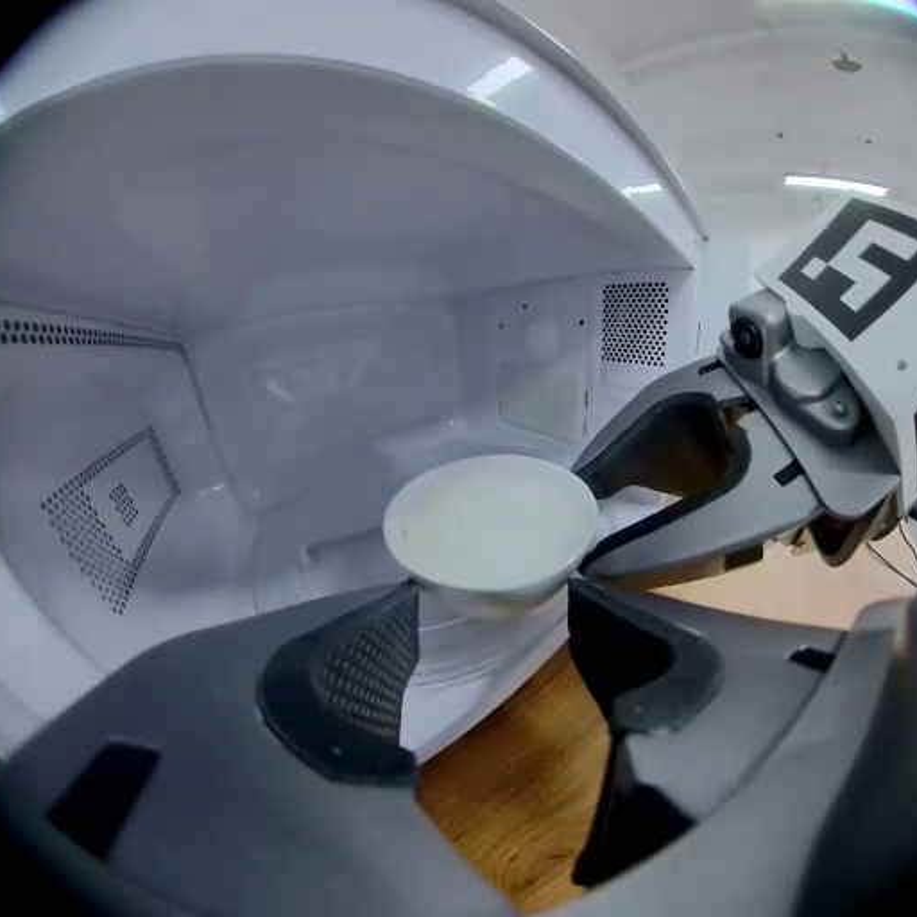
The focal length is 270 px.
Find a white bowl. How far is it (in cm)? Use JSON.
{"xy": [493, 525], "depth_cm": 11.1}
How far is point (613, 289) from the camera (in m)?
0.165
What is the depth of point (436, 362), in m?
0.321
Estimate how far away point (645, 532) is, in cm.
9.7
